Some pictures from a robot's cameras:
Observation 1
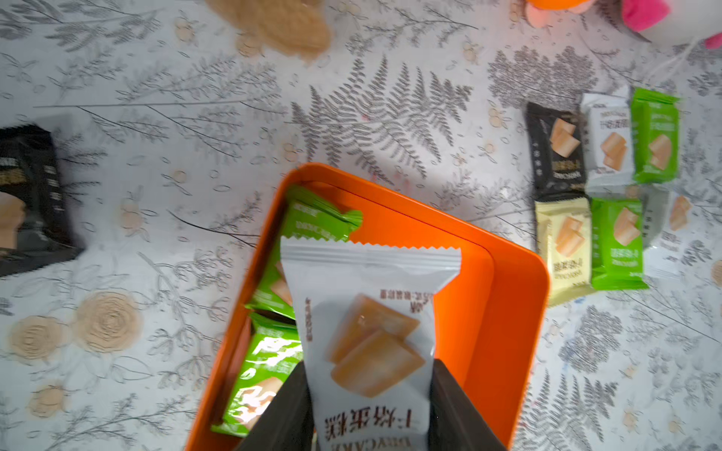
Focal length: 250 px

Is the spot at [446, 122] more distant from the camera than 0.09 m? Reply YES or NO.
YES
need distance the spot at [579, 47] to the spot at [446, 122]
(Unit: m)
0.162
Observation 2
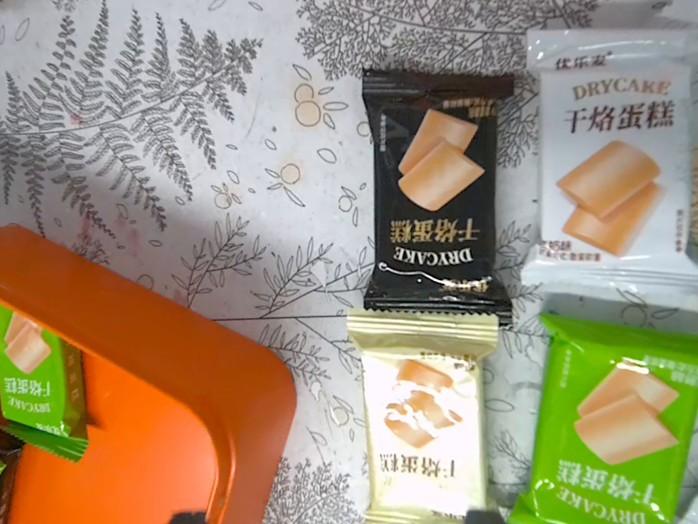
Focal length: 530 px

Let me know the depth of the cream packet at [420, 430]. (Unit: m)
0.195
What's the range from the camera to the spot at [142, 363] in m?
0.182
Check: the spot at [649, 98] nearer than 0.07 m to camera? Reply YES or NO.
NO
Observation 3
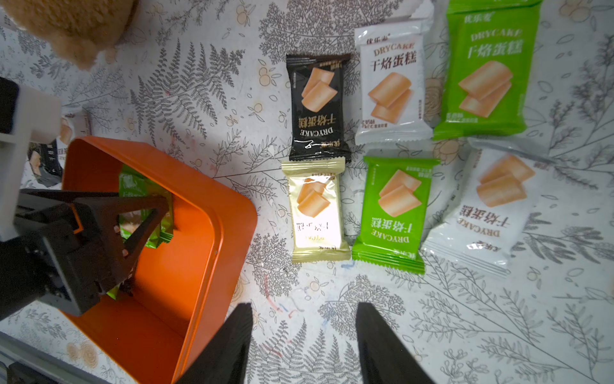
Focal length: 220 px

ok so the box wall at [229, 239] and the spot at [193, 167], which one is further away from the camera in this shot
spot at [193, 167]
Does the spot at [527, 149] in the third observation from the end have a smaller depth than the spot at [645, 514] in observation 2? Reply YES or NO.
NO
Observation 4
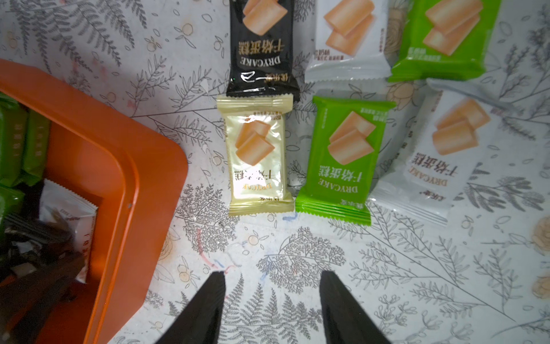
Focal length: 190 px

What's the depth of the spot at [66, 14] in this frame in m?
0.161
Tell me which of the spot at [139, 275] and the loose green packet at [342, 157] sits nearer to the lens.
loose green packet at [342, 157]
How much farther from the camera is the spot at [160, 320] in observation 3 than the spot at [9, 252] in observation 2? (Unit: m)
0.035
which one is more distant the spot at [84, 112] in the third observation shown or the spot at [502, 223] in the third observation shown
spot at [84, 112] in the third observation shown
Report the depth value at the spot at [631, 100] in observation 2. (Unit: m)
0.163
